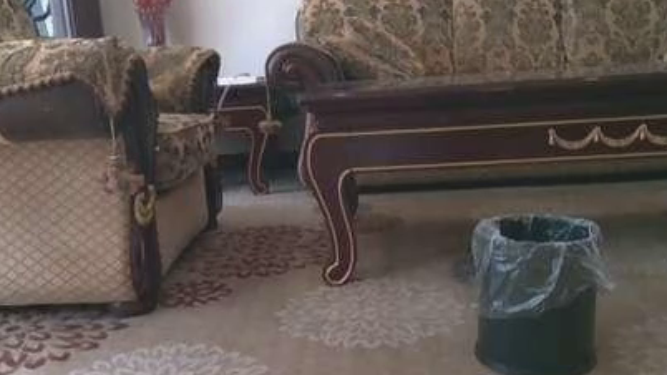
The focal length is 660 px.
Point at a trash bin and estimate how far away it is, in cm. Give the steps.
Position in the image: (541, 272)
Endpoints: (480, 301), (595, 295)
Size in pixels = sqrt((595 - 480)^2 + (301 - 295)^2) = 115 px
Real size ≈ 19.6 cm
Distance = focal length * real size / size in pixels = 660 * 19.6 / 115 = 112.5 cm
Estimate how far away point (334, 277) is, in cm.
177.0
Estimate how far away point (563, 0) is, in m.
3.179
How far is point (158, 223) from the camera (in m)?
1.759
